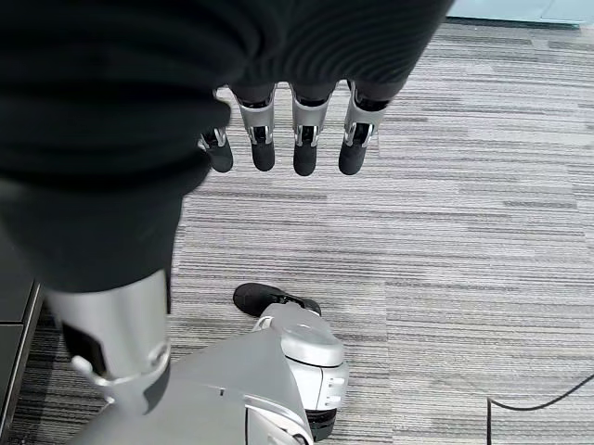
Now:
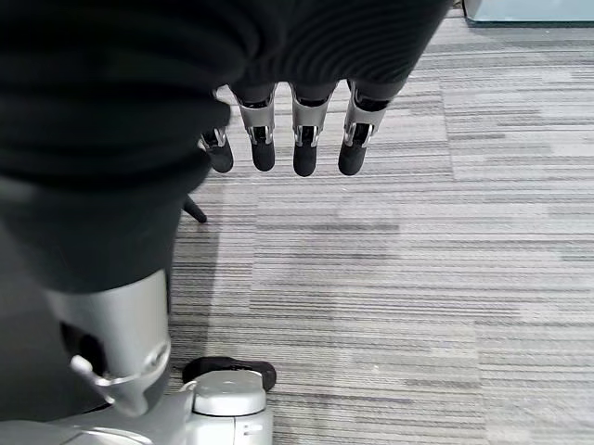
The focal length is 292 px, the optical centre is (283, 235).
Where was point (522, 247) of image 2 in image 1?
[433, 218]
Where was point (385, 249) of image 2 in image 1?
[312, 216]
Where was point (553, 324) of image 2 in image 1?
[455, 287]
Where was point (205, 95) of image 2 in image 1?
on the gripper
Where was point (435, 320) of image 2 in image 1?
[351, 281]
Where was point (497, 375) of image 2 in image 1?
[402, 331]
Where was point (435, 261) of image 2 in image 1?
[356, 229]
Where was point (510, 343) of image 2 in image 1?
[416, 302]
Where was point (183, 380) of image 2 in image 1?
hidden
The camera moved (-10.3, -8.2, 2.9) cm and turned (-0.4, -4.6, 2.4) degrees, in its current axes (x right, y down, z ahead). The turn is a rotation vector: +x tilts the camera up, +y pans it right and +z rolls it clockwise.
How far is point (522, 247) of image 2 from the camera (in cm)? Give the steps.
Match in image 1: (433, 218)
Lens distortion: small
Corrected for the turn = (433, 218) rotated by (0.4, 4.6, -2.4) degrees = (463, 208)
Parallax in x = 463 - 522 = -59 px
Pixels from centre = 463 - 283 = 180 px
Depth = (focal length * move right - pixels from centre * move ahead) / parallax = (292 * (-10.3) - 180 * 2.9) / (-59) = (-3007.6 - 522) / (-59) = -3529.6 / (-59) = 59.8 cm
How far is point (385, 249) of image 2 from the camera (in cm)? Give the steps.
Match in image 1: (312, 216)
Lens distortion: small
Corrected for the turn = (312, 216) rotated by (0.4, 4.6, -2.4) degrees = (335, 212)
Parallax in x = 335 - 385 = -50 px
Pixels from centre = 335 - 283 = 52 px
Depth = (focal length * move right - pixels from centre * move ahead) / parallax = (292 * (-10.3) - 52 * 2.9) / (-50) = (-3007.6 - 150.8) / (-50) = -3158.4 / (-50) = 63.2 cm
